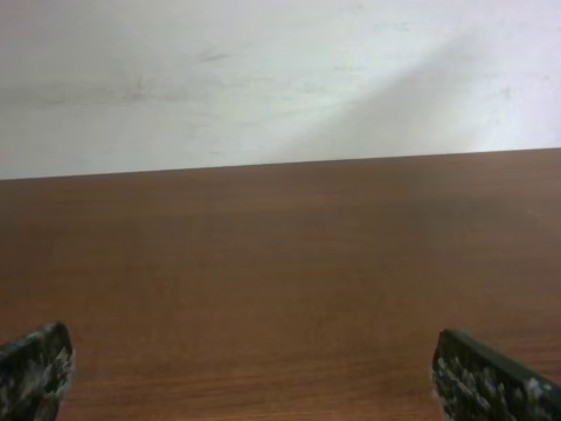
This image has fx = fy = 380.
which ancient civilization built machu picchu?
the inca built machu picchu.
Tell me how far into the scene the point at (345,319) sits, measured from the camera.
33.0 cm
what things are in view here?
a brown wooden surface, a pale wall and two gripper fingers
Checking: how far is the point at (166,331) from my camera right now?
32.0 cm
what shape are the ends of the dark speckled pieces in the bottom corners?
they have blunt, slightly rounded ends.
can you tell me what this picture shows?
it shows an empty brown wooden surface against a whitish wall, with two dark speckled gripper fingertips poking in at the bottom corners.
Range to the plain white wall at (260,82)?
56.7 cm
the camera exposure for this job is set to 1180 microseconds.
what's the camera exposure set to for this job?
it's set to 1180 microseconds.
